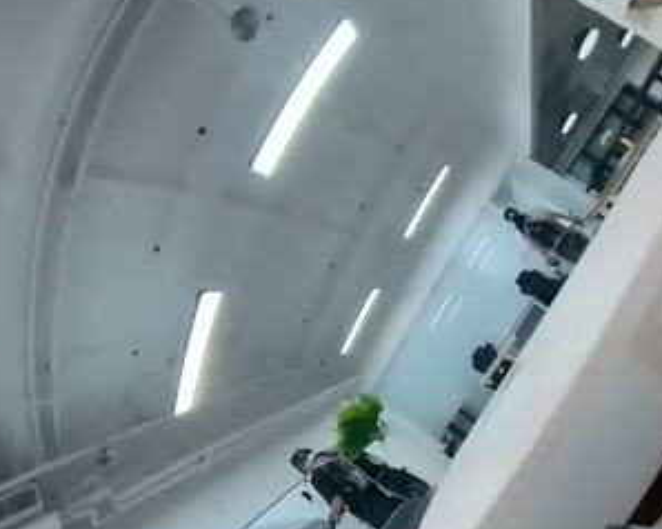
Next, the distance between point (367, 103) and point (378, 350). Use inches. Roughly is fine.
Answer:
158 in
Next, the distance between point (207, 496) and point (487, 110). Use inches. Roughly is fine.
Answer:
256 in
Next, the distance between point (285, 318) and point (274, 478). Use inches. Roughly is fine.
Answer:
95 in
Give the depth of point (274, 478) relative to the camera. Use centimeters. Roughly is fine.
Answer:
409 cm
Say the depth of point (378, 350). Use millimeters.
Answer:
6095 mm
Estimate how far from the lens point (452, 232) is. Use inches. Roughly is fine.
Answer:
227 in
